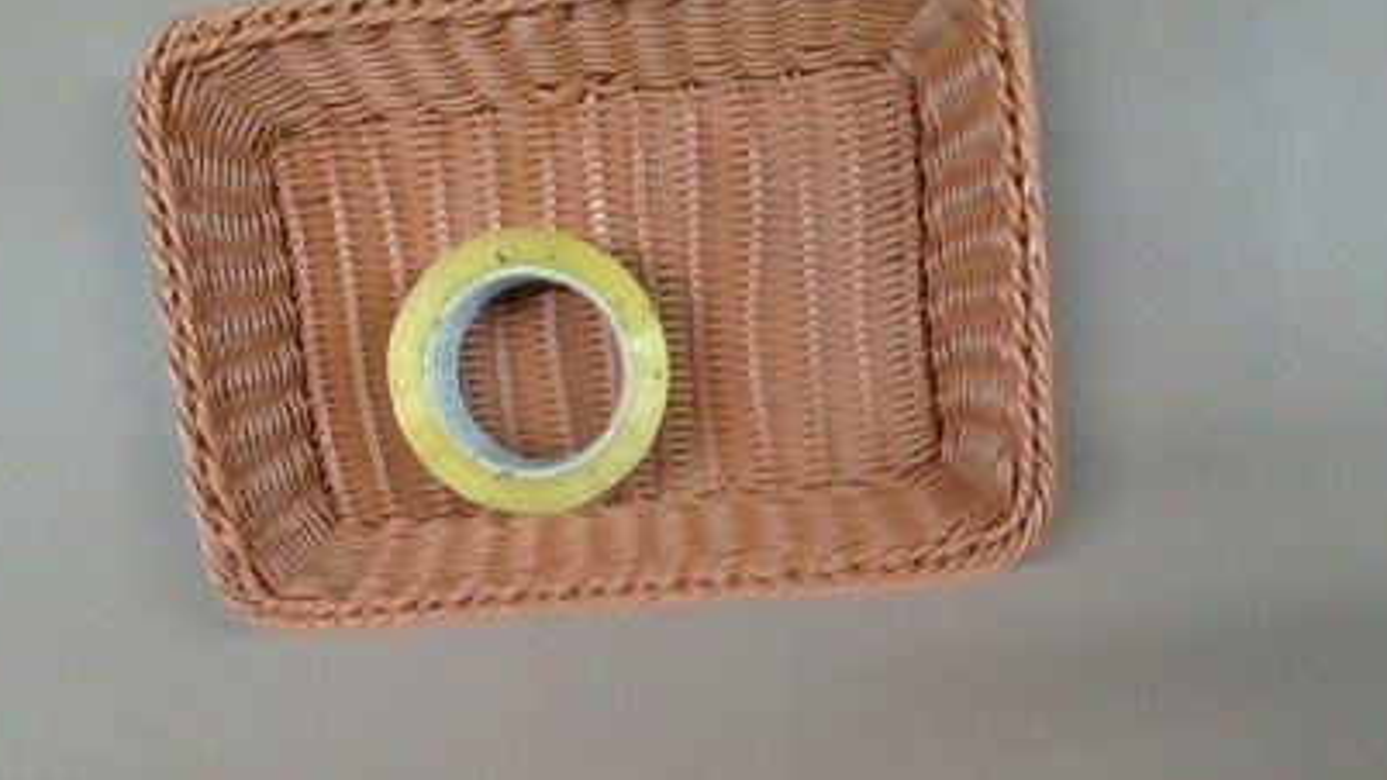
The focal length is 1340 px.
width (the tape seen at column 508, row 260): 11.2 centimetres
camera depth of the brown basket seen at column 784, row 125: 55.8 centimetres
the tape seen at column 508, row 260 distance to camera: 52.6 centimetres
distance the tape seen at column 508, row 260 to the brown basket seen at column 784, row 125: 13.2 centimetres
